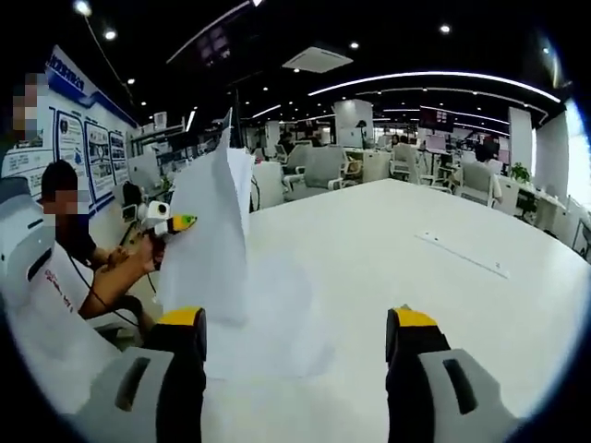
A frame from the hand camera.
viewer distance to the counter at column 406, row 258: 0.353 metres
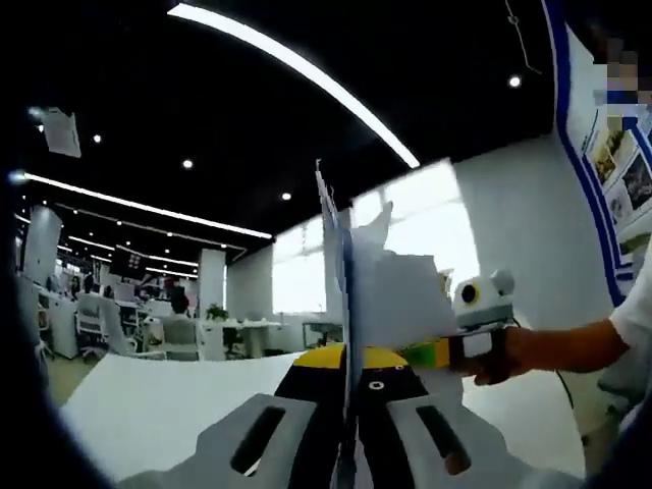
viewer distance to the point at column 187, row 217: 3.088 metres
